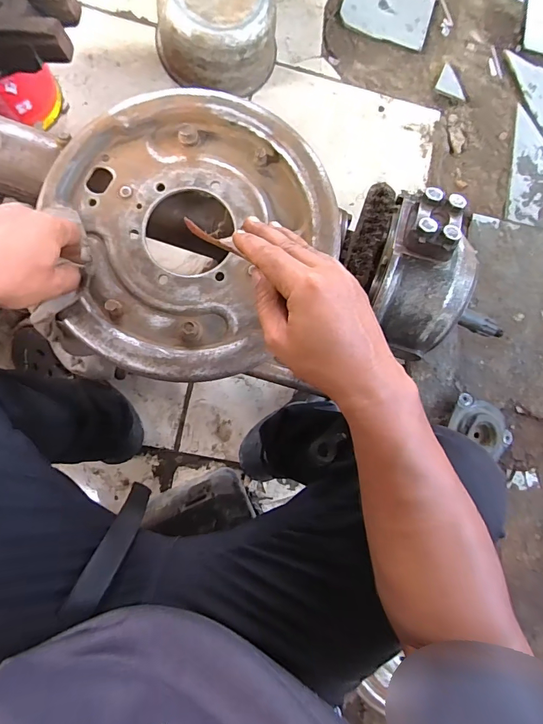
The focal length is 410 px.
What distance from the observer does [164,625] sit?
0.316m

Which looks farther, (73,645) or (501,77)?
(501,77)

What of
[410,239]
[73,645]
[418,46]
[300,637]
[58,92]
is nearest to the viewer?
[73,645]

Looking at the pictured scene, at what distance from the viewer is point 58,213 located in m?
0.407

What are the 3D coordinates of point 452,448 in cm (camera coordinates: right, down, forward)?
(16.1, 7.7, 36.3)

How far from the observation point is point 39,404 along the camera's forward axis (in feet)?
1.575

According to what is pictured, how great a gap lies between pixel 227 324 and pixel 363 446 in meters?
0.195

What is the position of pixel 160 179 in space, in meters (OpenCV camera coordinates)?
(-0.117, -0.192, 0.428)

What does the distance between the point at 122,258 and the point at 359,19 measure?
815 mm

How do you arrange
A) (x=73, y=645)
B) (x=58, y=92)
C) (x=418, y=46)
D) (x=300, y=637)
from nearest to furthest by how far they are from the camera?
(x=73, y=645) < (x=300, y=637) < (x=58, y=92) < (x=418, y=46)

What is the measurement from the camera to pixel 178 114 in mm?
426

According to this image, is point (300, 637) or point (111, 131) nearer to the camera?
point (300, 637)

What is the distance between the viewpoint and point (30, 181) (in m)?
0.445

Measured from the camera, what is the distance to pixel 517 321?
841 mm

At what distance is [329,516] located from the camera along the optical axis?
14.89 inches

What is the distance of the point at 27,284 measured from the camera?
310 mm

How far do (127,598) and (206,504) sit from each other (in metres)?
0.191

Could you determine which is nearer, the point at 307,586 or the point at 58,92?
the point at 307,586

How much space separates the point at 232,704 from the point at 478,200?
94.3cm

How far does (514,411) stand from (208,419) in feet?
2.004

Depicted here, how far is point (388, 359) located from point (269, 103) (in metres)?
0.734

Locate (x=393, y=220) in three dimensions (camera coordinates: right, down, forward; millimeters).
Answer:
(132, -154, 443)

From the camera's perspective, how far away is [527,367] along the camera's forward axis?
84.0cm
